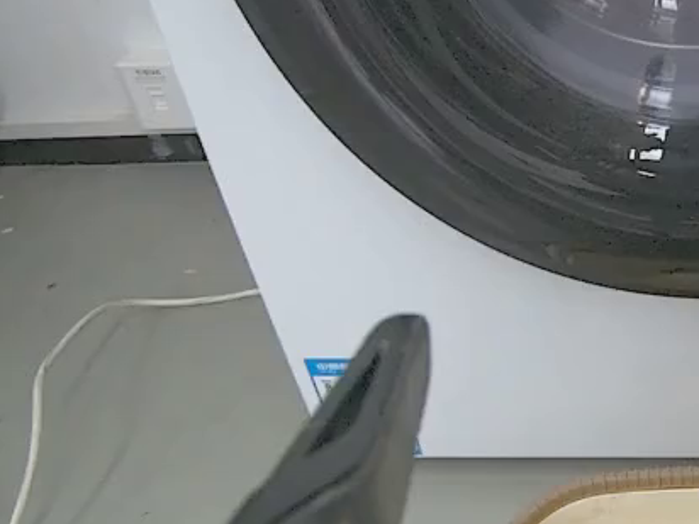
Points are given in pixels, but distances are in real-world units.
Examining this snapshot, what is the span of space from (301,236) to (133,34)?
2.439 feet

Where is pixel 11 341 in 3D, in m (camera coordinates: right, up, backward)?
(-0.357, -0.089, -1.051)

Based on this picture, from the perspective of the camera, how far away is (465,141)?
453 mm

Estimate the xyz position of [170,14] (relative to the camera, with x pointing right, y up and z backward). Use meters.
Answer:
(-0.093, 0.134, -0.499)

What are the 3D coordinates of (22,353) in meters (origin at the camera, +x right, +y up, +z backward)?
(-0.337, -0.100, -1.023)

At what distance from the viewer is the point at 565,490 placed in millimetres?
467

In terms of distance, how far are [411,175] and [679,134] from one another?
151mm

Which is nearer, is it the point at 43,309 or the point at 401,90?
the point at 401,90

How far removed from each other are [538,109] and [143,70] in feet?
2.833

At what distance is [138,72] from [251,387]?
53.8cm

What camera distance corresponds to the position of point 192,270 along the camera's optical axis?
107.6cm

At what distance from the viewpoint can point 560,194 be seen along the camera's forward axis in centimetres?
44.9

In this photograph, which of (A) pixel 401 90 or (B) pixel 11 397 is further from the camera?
(B) pixel 11 397

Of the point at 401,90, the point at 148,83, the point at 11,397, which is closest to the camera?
the point at 401,90

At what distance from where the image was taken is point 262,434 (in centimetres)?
81.2

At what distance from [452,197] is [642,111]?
0.120 meters

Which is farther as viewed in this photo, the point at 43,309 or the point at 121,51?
the point at 121,51

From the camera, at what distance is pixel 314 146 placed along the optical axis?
53.0cm

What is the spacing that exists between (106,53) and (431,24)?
89.8 centimetres

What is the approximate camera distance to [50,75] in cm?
130.7

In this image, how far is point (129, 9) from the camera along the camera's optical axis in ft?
3.918

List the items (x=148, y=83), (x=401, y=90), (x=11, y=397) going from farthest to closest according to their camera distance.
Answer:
(x=148, y=83), (x=11, y=397), (x=401, y=90)

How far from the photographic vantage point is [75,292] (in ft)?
3.614
